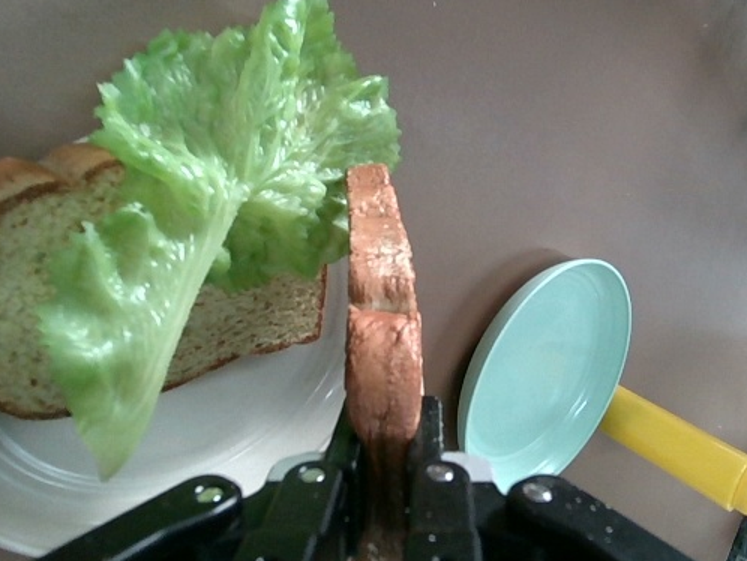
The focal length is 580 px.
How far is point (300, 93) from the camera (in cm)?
21.7
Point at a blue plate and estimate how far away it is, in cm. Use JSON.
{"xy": [546, 365], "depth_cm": 47.4}
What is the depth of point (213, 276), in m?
0.218
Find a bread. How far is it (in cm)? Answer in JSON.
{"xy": [383, 368], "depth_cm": 13.1}
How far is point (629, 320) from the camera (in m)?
0.493
